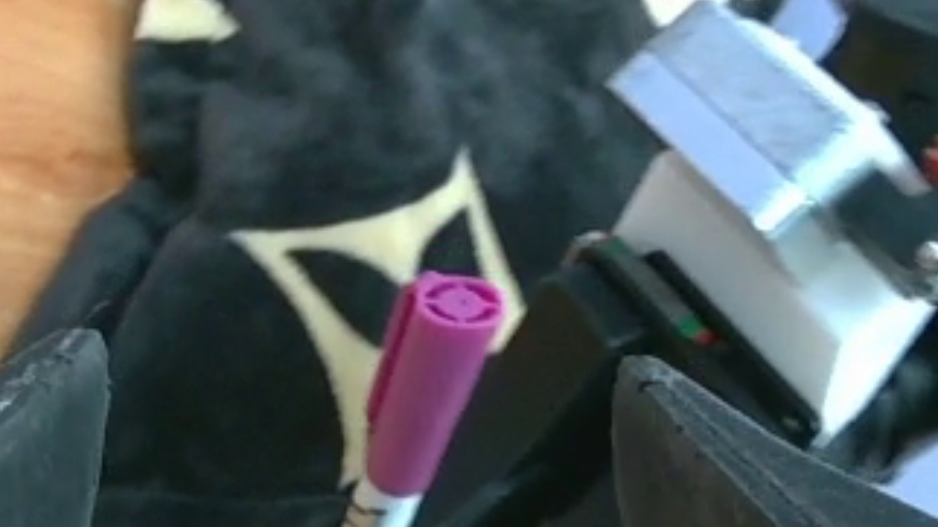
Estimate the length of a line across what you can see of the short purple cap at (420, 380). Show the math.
True span ≈ 1.3 cm
Edges: (382, 364), (468, 401)
Apparent span = √((468 − 382)² + (401 − 364)²) = 94 px
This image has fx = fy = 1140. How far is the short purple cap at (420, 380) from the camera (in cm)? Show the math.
Distance = focal length × true span / apparent span = 1140 × 1.3 / 94 = 15.8 cm
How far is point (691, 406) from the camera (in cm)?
12.1
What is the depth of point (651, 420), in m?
0.13
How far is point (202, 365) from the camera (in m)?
0.42
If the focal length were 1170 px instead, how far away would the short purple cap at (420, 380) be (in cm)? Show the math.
Distance = focal length × true span / apparent span = 1170 × 1.3 / 94 = 16.2 cm
